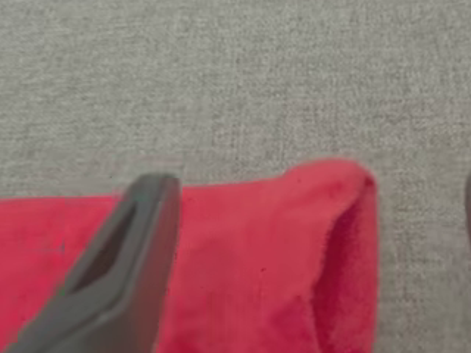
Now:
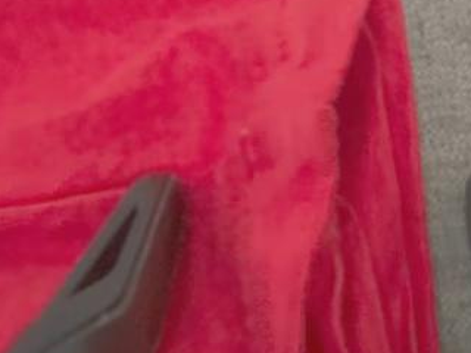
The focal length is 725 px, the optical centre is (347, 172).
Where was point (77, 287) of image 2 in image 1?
on the gripper
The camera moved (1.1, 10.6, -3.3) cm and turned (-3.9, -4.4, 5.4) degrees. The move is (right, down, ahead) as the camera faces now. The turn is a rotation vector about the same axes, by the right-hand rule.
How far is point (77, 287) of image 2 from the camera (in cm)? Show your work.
In image 1: it moves with the camera, so can't triangulate
Estimated depth ≈ 8.6 cm
